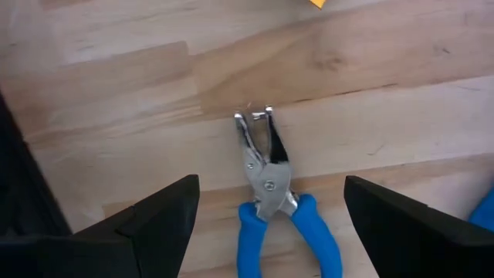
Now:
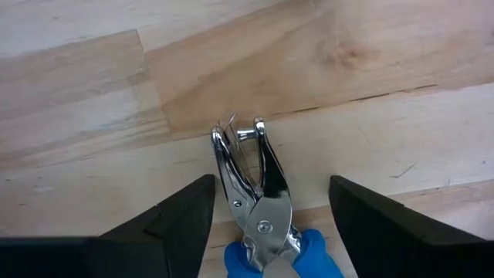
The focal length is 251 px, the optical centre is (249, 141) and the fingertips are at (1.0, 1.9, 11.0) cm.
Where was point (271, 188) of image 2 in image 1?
[277, 156]
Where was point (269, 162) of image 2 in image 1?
[276, 137]
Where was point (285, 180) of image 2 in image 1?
[286, 152]
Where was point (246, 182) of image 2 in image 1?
[258, 151]
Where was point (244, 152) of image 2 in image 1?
[257, 130]
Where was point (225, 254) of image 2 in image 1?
[239, 212]
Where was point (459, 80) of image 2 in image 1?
[415, 81]
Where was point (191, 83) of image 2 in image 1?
[220, 78]
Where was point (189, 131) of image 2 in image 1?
[218, 113]
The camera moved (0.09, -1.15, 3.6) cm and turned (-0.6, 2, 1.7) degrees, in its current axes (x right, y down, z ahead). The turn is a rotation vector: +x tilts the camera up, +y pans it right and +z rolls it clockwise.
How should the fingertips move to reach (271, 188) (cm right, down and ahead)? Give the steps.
In image 1: (277, 156)
Lens distortion: small
With the camera's turn undone = (277, 156) rotated by (0.6, -2, -1.7) degrees = (269, 153)
Parallax in y = 153 - 188 = -35 px
Pixels from centre = 153 - 141 = 12 px
Depth = (focal length × move down - pixels from centre × move ahead) / parallax = (251 × (-1.15) - 12 × 3.6) / (-35) = (-288.65 - 43.2) / (-35) = -331.85 / (-35) = 9.5 cm
Right of the camera = (x - centre x) × depth / focal length = (271 - 249) × 9.5 / 251 = 0.8 cm
Down from the camera = (y - centre y) × depth / focal length = (188 - 141) × 9.5 / 251 = 1.8 cm
Offset = (right, down, depth) - fingertips = (0.8, 1.8, 9.5) - (1.0, 1.9, 11.0) = (-0.2, -0.1, -1.5) cm
If I closed now, would that point be between the fingertips? yes
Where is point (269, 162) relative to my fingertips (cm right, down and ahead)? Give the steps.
In image 1: (276, 137)
Lens distortion: small
With the camera's turn undone = (276, 137) rotated by (0.6, -2, -1.7) degrees = (267, 134)
Parallax in y = 134 - 162 = -28 px
Pixels from centre = 134 - 141 = -7 px
Depth = (focal length × move down - pixels from centre × move ahead) / parallax = (251 × (-1.15) - (-7) × 3.6) / (-28) = (-288.65 - (-25.2)) / (-28) = -263.45 / (-28) = 9.4 cm
Right of the camera = (x - centre x) × depth / focal length = (269 - 249) × 9.4 / 251 = 0.7 cm
Down from the camera = (y - centre y) × depth / focal length = (162 - 141) × 9.4 / 251 = 0.8 cm
Offset = (right, down, depth) - fingertips = (0.7, 0.8, 9.4) - (1.0, 1.9, 11.0) = (-0.3, -1.1, -1.6) cm
If I closed now, would that point be between the fingertips? maybe
